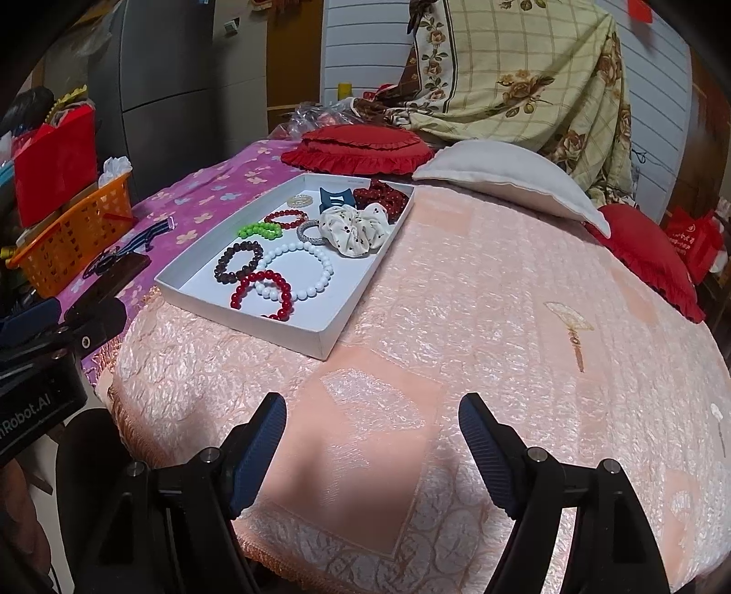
Query: Can I get the width of the white scrunchie at pixel (354,231) (mm)? Roughly is fine. Tell me briefly.
Result: About 78 mm.
Query: Work out how far the pink bedspread at pixel (374,498) is from the tray at pixel (186,283). Use mm. Roughly is fine. Tell me briefly.
Result: 294 mm
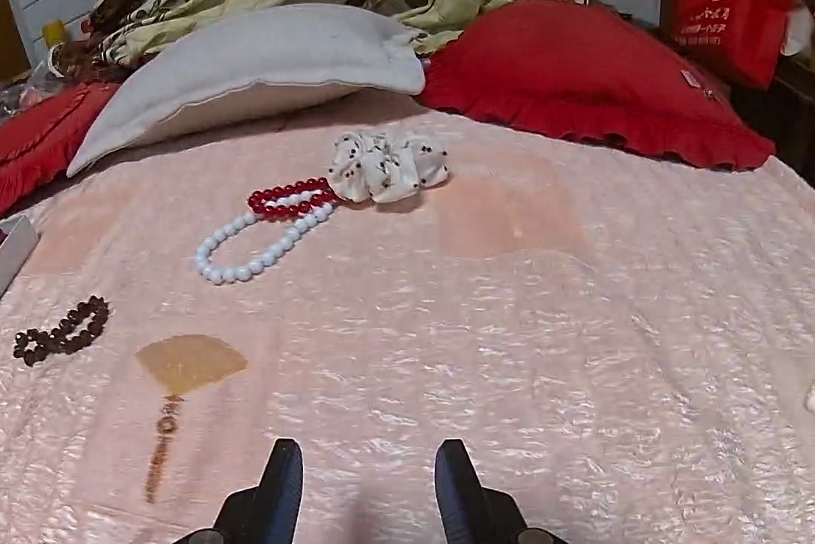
Query: Work out how far the white scrunchie at pixel (383,168) is from the pink bedspread at pixel (620,327). Use mm. Roughly is fine. Tell me briefly.
Result: 183 mm
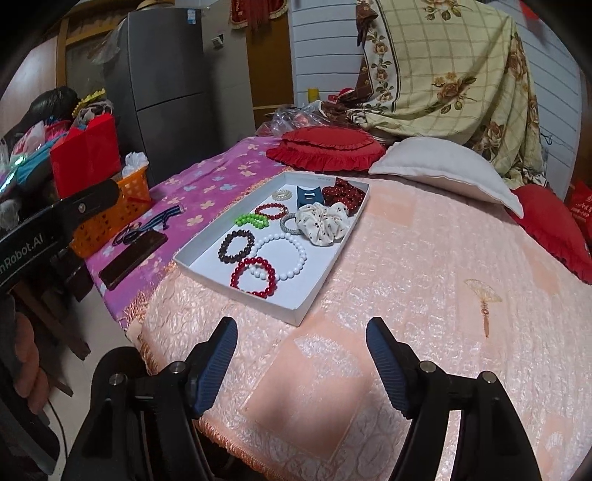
Query: Work out how far the pink bedspread at pixel (212,184) is from the white scrunchie at pixel (323,224). Use mm. Roughly is fine. Tell me briefly.
Result: 412 mm
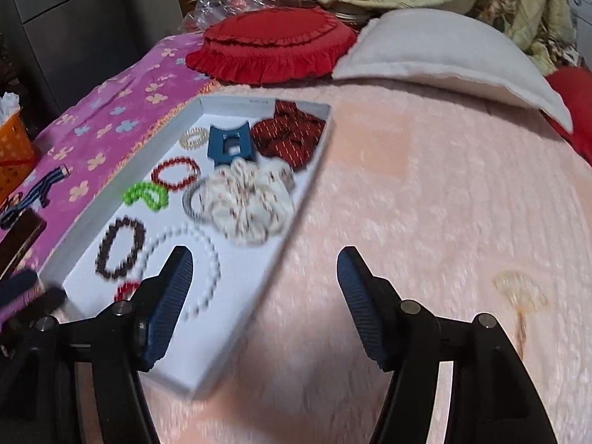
Query: Work out how far the white scrunchie at pixel (246,199) is from the tray at pixel (218,310). Use mm. Roughly is fine. Tell me briefly.
Result: 96 mm
